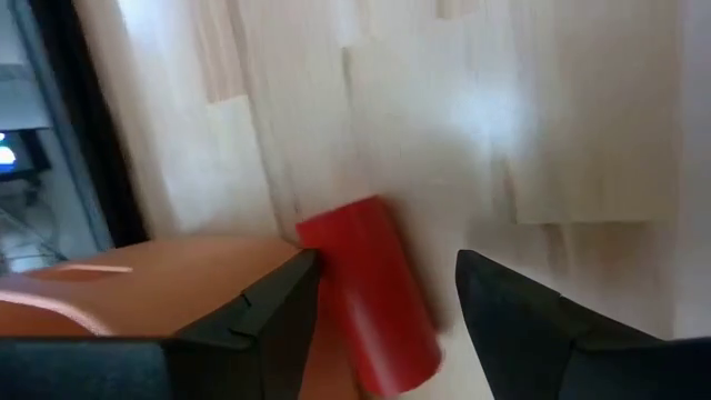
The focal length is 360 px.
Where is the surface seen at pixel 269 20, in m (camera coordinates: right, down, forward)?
(-0.032, -0.066, 0.128)

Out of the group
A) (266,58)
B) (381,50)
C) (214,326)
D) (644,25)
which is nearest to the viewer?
(214,326)

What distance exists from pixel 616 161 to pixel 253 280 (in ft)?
0.356

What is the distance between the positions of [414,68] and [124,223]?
17.2 centimetres

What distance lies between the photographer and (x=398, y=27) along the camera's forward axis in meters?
0.108

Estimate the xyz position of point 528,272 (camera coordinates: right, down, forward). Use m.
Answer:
(0.052, 0.021, 0.110)

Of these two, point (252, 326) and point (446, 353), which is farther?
point (446, 353)

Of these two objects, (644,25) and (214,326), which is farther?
(644,25)

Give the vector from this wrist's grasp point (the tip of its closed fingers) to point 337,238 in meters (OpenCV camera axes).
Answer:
(-0.017, -0.009, 0.000)

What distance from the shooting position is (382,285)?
110 millimetres

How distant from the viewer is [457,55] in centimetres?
10.3

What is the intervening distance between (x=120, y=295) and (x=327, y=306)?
6.1 centimetres

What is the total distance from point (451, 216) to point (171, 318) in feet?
0.278

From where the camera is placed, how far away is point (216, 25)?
0.458 feet

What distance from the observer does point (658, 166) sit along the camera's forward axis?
88mm

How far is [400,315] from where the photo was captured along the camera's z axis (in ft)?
0.365

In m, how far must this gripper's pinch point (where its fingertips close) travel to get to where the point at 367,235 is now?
0.012

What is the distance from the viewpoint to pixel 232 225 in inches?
6.52

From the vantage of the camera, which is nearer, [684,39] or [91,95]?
[684,39]

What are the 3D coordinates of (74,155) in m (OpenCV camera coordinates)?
(-0.141, -0.024, 0.177)

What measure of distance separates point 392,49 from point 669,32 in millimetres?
68

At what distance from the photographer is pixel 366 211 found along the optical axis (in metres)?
0.111

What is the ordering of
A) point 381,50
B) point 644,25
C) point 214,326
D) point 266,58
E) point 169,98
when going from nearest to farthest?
1. point 214,326
2. point 644,25
3. point 381,50
4. point 266,58
5. point 169,98

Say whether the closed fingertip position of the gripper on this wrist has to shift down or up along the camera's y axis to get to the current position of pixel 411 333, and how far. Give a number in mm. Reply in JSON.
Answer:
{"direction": "down", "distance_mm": 22}

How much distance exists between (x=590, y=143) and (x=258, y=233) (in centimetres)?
12.8

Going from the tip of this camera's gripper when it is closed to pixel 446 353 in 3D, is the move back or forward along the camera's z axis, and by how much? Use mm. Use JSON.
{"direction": "forward", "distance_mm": 22}

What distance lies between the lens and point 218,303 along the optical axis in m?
0.099
